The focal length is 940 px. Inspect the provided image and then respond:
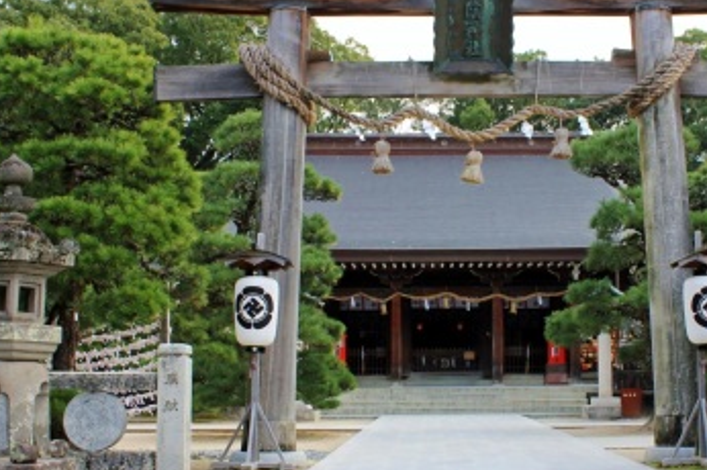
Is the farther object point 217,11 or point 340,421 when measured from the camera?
point 340,421

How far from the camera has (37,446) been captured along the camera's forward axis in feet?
21.4

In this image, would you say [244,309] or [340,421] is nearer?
[244,309]

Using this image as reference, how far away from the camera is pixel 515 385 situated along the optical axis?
24.2m

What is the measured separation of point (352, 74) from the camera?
1006 cm

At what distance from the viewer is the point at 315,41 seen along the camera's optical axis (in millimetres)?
35419

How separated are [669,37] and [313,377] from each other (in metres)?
7.64

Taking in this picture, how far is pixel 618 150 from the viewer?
16.5 m

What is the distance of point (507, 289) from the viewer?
25074 mm

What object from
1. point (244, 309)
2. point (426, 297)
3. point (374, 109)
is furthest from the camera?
point (374, 109)

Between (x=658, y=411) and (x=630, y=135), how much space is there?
27.0 feet

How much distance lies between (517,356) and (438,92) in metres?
18.1

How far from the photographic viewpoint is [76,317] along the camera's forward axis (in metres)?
12.8

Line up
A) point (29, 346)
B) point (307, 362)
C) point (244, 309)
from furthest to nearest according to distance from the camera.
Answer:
point (307, 362)
point (244, 309)
point (29, 346)

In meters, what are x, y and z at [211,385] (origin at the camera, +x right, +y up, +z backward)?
(-1.99, -2.13, -13.58)

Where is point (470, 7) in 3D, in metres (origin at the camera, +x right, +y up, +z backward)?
(1.22, 2.36, -9.70)

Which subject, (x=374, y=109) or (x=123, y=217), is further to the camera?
(x=374, y=109)

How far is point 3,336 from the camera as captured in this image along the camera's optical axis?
656cm

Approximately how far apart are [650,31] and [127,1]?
25711 mm

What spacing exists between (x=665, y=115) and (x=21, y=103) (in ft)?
25.1

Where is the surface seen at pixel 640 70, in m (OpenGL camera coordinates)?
(3.01, 1.73, -9.62)

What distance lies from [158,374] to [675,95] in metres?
5.80

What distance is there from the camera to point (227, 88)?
9964mm
